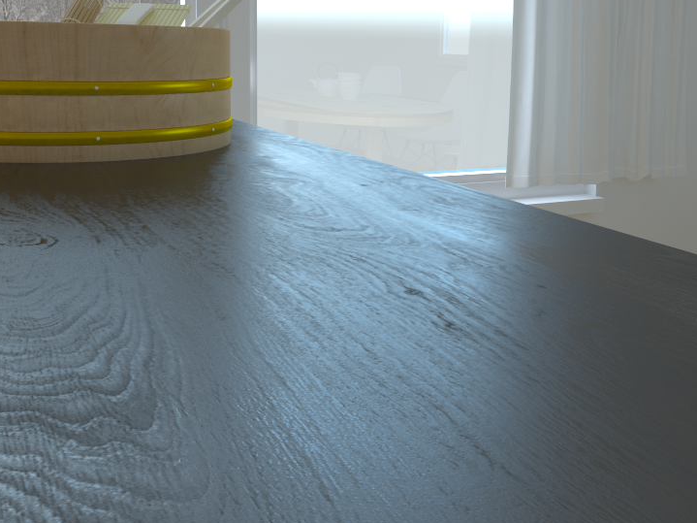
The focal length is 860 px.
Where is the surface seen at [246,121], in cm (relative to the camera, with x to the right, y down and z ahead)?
(-30, -41, 251)

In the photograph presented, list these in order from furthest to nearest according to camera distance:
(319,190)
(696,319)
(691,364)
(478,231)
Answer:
(319,190) > (478,231) > (696,319) > (691,364)

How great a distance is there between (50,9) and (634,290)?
2.13 metres

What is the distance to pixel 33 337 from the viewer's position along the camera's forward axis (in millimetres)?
373

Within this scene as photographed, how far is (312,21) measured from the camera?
2553mm

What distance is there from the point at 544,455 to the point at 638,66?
9.49 feet

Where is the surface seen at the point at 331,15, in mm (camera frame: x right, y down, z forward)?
(-54, -751, 2574)

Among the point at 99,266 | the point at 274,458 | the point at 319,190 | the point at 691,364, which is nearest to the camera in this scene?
the point at 274,458

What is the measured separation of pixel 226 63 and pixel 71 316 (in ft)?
2.14

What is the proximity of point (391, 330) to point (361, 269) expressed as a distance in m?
0.10

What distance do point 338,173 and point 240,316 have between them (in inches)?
17.4

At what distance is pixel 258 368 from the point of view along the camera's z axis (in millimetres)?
341

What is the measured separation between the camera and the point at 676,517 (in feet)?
0.78

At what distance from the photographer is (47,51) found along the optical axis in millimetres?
836

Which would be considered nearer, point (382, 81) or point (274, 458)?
point (274, 458)

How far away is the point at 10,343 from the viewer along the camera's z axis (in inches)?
14.5

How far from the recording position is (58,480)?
26 cm

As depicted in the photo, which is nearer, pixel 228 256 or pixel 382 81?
pixel 228 256

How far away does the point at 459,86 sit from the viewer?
2823 millimetres

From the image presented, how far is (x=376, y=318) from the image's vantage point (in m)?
0.40

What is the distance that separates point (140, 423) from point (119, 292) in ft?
0.51

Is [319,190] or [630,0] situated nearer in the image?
[319,190]

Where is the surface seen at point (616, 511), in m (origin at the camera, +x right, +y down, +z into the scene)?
(0.07, 0.07, 0.24)
